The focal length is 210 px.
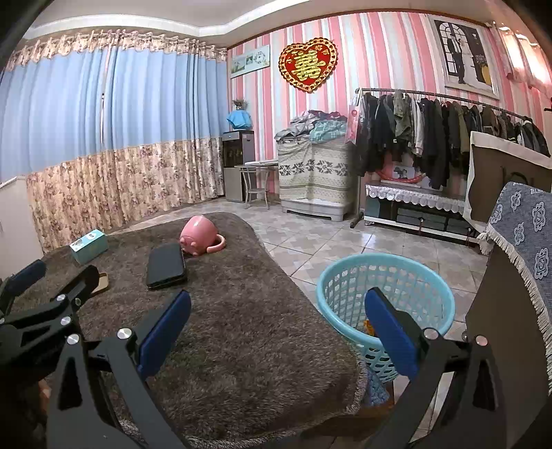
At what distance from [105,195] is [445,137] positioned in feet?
11.322

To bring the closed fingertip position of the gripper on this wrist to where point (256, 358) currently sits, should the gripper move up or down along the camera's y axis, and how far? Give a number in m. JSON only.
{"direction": "down", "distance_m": 0.116}

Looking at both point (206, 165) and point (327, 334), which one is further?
point (206, 165)

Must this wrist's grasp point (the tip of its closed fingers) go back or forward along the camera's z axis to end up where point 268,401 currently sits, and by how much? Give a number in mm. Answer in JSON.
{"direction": "forward", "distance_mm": 36}

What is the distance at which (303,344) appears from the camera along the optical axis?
9.11 inches

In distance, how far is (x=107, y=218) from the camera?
75.34 inches

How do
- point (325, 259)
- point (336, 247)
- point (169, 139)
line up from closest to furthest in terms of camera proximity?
point (325, 259), point (336, 247), point (169, 139)

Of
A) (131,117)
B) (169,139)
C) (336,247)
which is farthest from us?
(169,139)

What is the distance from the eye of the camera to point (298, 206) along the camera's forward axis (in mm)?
2306

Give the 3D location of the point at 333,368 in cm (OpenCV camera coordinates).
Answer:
(6.5, 16.3, 20.1)

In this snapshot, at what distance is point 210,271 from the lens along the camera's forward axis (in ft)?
1.266

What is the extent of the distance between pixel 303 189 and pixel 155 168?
73.96 inches

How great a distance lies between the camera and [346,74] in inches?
75.50

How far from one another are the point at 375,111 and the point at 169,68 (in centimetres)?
262.7

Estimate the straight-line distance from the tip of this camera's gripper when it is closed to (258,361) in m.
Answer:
0.144

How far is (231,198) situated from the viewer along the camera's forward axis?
3110mm

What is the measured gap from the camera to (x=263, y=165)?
8.461ft

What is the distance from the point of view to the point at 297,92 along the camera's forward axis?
7.688ft

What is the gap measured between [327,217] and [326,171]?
0.514 metres

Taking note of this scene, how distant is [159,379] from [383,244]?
5.717 ft

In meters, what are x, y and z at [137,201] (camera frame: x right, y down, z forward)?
(-1.743, -0.315, 2.239)

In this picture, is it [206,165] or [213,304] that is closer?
[213,304]

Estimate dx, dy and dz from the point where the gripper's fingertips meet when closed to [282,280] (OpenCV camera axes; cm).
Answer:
(0.8, 5.7, 23.3)

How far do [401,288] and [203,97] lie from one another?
326.2 cm

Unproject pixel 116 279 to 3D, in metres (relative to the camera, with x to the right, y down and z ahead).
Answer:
(-0.340, 0.112, 0.348)

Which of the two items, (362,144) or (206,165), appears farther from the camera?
(206,165)

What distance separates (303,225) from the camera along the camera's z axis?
208.3cm
